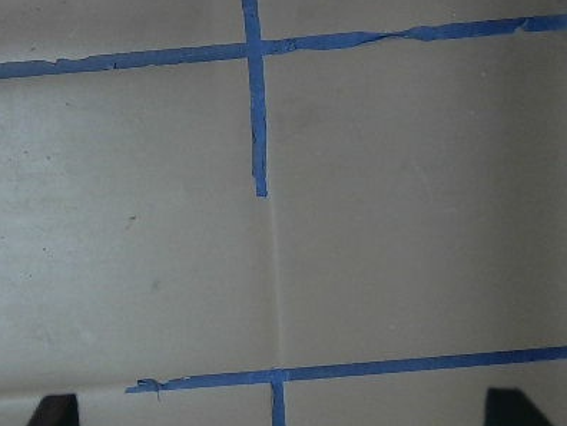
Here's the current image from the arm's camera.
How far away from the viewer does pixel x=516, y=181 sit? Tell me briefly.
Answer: In camera coordinates, pixel x=516, y=181 has a depth of 18.6in.
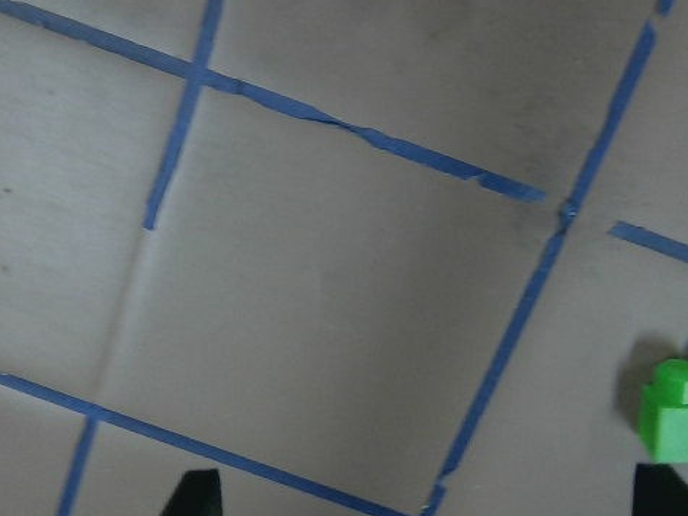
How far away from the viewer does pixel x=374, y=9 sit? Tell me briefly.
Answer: In camera coordinates, pixel x=374, y=9 has a depth of 14.8in.
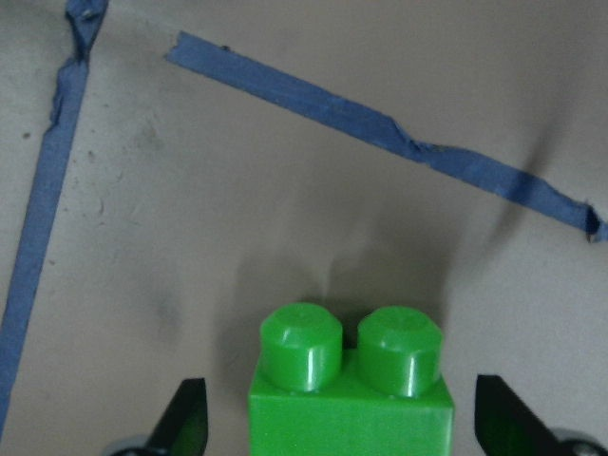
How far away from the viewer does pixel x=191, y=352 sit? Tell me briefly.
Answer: In camera coordinates, pixel x=191, y=352 has a depth of 6.5in.
